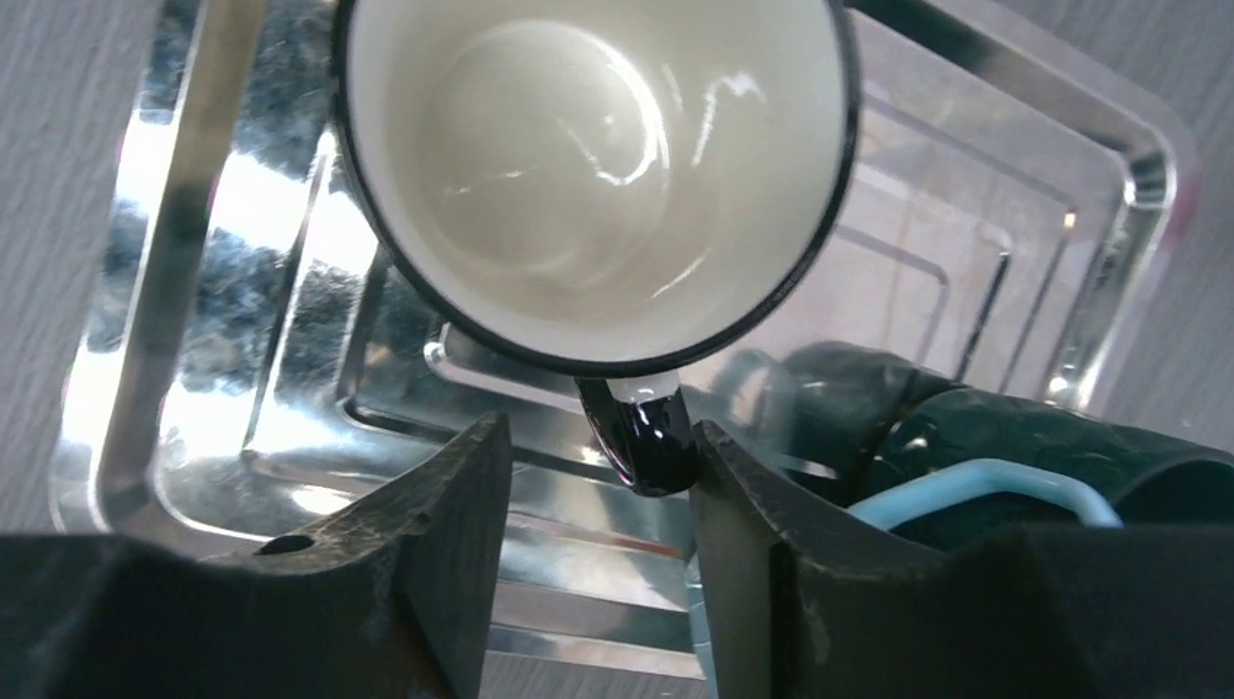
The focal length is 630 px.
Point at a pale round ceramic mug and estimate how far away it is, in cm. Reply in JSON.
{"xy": [597, 144], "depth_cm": 16.8}
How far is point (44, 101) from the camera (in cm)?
16.0
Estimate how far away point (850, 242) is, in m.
0.225
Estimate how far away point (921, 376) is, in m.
0.245
